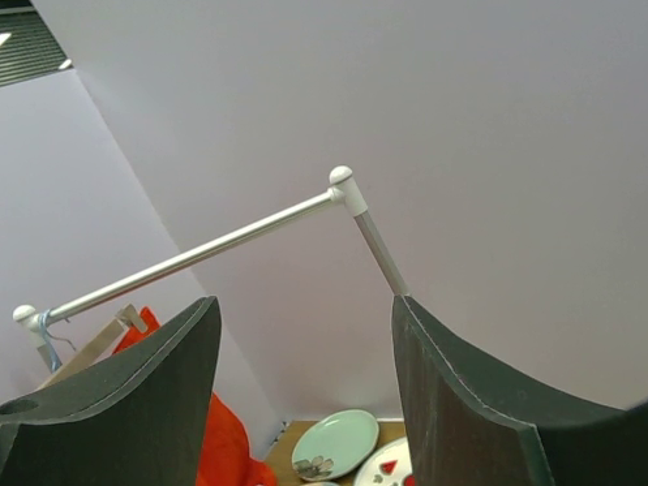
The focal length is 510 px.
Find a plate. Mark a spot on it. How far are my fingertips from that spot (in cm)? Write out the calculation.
Where the fingertips would meet: pixel (303, 309), depth ≈ 14.9 cm
Plate: pixel (339, 441), depth ≈ 108.0 cm
Forward = object depth − fingertip depth = 108.0 − 14.9 = 93.1 cm
Right of the fingertips ≈ 3.9 cm
Down from the fingertips ≈ 40.3 cm
Total distance = √(forward² + right² + down²) = √(93.1² + 3.9² + 40.3²) = 101.5 cm
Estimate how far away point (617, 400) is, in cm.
80.2
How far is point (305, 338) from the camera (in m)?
1.097
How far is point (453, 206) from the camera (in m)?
0.811
